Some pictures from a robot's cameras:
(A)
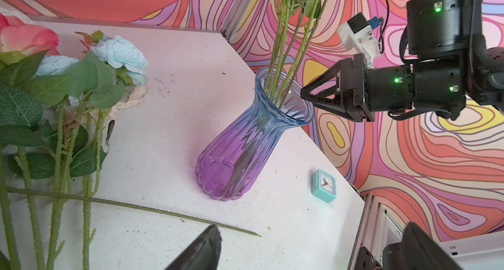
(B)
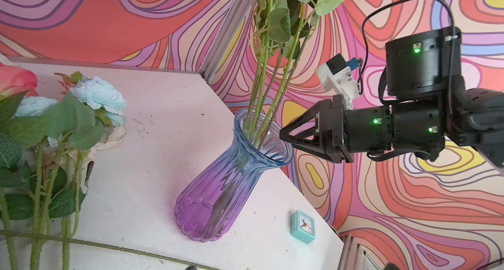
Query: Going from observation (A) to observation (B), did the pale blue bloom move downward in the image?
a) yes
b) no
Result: a
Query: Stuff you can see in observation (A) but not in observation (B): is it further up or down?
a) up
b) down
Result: b
